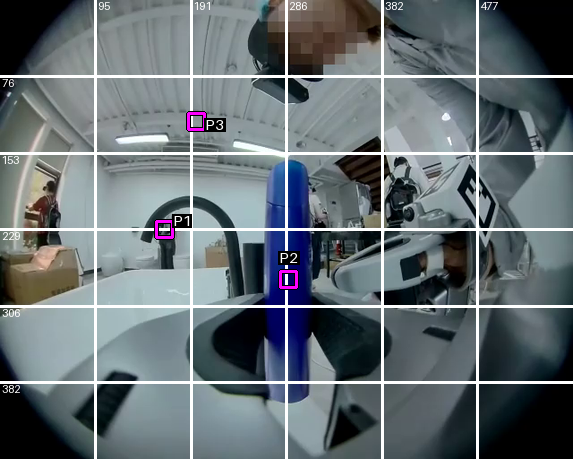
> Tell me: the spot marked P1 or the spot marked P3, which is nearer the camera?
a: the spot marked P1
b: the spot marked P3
b
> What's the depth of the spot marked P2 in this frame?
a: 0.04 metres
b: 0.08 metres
b
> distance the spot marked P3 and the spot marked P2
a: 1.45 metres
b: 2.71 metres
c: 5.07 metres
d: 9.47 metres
b
